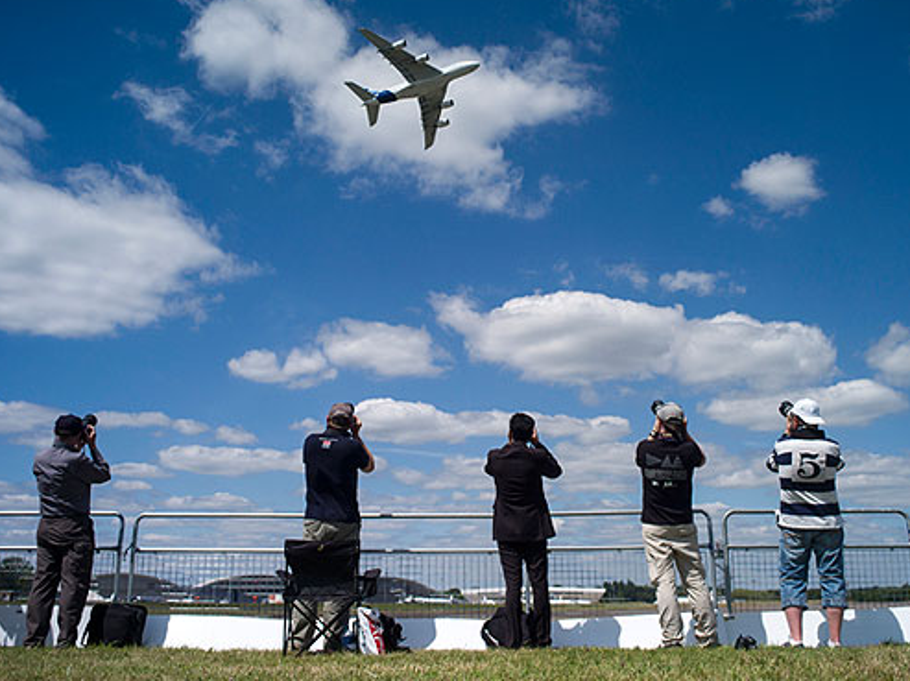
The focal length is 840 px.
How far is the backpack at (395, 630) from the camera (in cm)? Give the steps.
Opposite edges: (382, 612), (390, 652)
Physical size: about 38.8 cm
Size in pixels = sqrt((390 - 382)^2 + (652 - 612)^2) = 41 px
Depth = focal length * physical size / size in pixels = 840 * 38.8 / 41 = 794.9 cm
